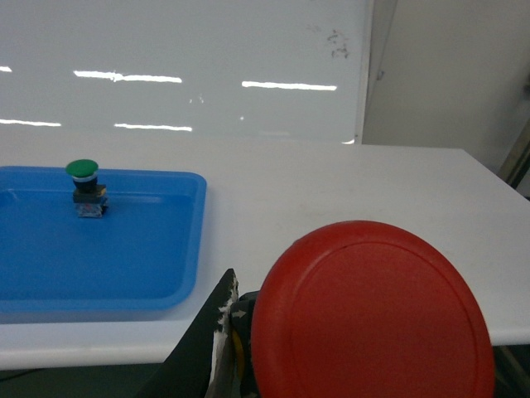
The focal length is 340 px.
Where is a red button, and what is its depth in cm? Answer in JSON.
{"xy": [373, 315], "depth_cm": 6.0}
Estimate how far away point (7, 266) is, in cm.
38.5
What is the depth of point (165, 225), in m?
0.470
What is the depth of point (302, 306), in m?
0.066
